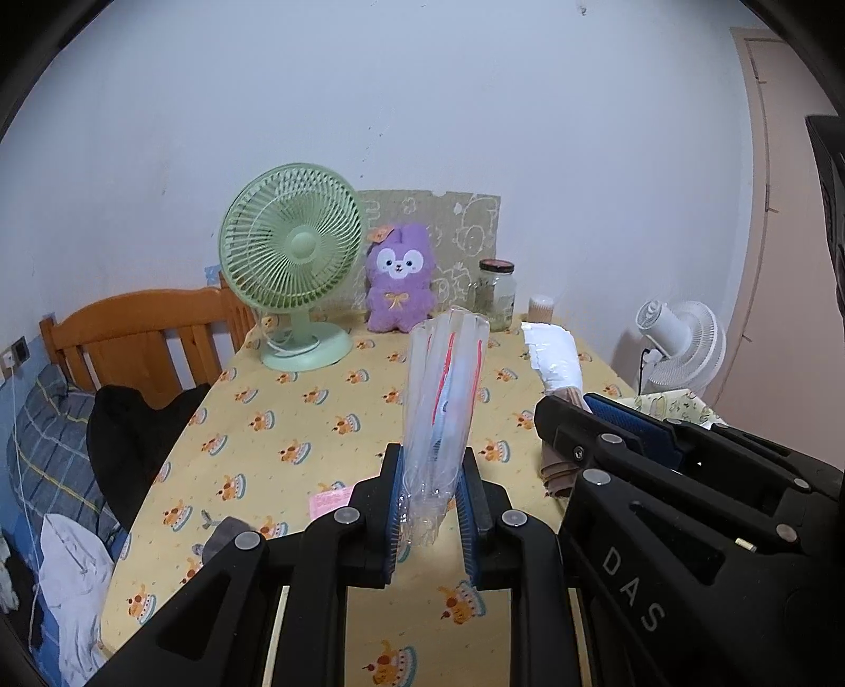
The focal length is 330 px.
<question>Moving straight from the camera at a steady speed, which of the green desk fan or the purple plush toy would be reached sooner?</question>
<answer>the green desk fan</answer>
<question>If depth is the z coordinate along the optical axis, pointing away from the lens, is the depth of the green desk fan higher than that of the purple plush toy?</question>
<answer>no</answer>
